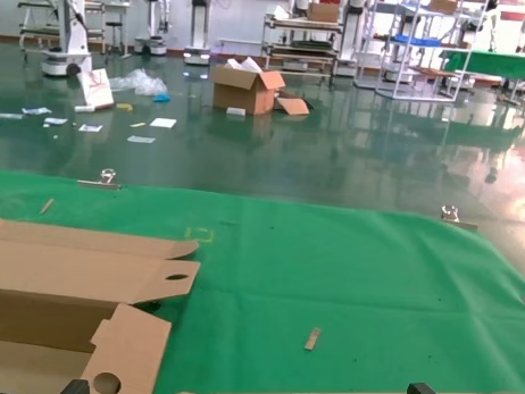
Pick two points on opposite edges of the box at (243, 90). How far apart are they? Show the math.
Actual size ≈ 54.7 cm
Endpoints: (213, 87), (273, 94)
Apparent size = √((273 − 213)² + (94 − 87)²) = 60 px
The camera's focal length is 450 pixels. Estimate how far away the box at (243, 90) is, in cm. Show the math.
Depth = focal length × actual size / apparent size = 450 × 54.7 / 60 = 410.2 cm
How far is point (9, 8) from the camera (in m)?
5.501
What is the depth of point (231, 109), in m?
4.016
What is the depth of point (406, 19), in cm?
470.3
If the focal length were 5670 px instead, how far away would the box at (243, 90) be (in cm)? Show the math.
Depth = focal length × actual size / apparent size = 5670 × 54.7 / 60 = 5169.1 cm
